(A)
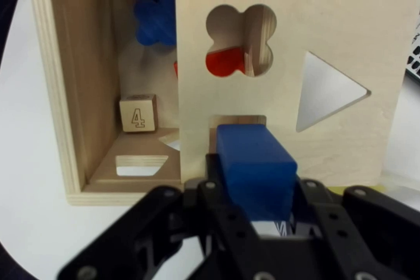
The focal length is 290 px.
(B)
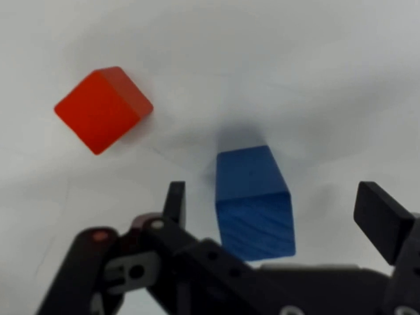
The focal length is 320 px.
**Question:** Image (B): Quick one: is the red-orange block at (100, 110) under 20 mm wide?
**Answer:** No

